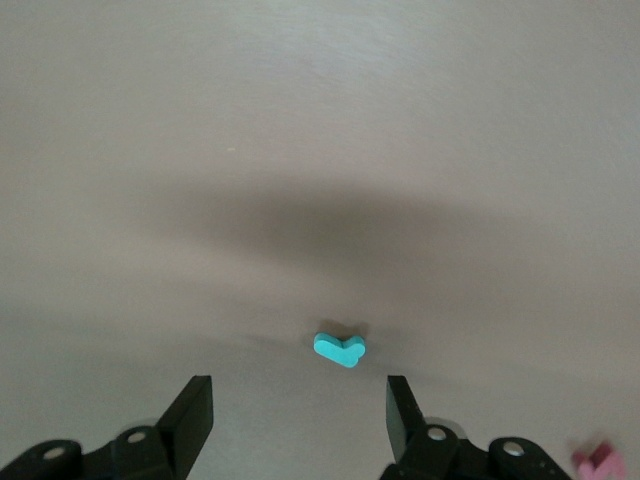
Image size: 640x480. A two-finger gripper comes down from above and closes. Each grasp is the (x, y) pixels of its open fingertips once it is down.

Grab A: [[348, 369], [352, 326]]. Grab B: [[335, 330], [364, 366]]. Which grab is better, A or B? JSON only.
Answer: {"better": "A", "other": "slips"}

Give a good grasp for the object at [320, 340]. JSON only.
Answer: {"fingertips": [[283, 341], [392, 353]]}

